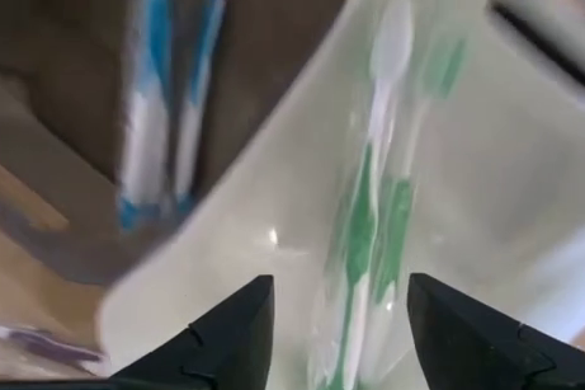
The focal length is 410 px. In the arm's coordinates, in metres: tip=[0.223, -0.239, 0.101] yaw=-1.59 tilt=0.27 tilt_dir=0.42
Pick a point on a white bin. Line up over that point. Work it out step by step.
White bin: at (565, 191)
Spot straight below the gripper: (354, 243)
Error right in the picture ≈ 0.107 m
Error up in the picture ≈ 0.024 m
Picture right, in the arm's axes = (cos(yaw), sin(yaw)) = (cos(-1.59), sin(-1.59)) = (-0.019, -1.000)
Picture up, in the arm's axes = (-sin(yaw), cos(yaw)) = (1.000, -0.019)
Move = error right · picture right + error up · picture up = 0.107 · (-0.019, -1.000) + 0.024 · (1.000, -0.019) = (0.022, -0.107) m
New position = tip + move = (0.223, -0.239) + (0.022, -0.107) = (0.245, -0.346) m
Distance to move = √(0.022² + (-0.107)²) = 0.109 m
Lined up before moving (within 0.02 m)? 0.109 ≥ 0.02, so no
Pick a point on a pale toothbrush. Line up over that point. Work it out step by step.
Pale toothbrush: at (447, 50)
Spot straight below the gripper: (354, 243)
Error right in the picture ≈ 0.034 m
Error up in the picture ≈ 0.080 m
Picture right, in the arm's axes = (cos(yaw), sin(yaw)) = (cos(-1.59), sin(-1.59)) = (-0.019, -1.000)
Picture up, in the arm's axes = (-sin(yaw), cos(yaw)) = (1.000, -0.019)
Move = error right · picture right + error up · picture up = 0.034 · (-0.019, -1.000) + 0.080 · (1.000, -0.019) = (0.079, -0.036) m
New position = tip + move = (0.223, -0.239) + (0.079, -0.036) = (0.302, -0.275) m
Distance to move = √(0.079² + (-0.036)²) = 0.087 m
Lined up before moving (within 0.02 m)? 0.087 ≥ 0.02, so no
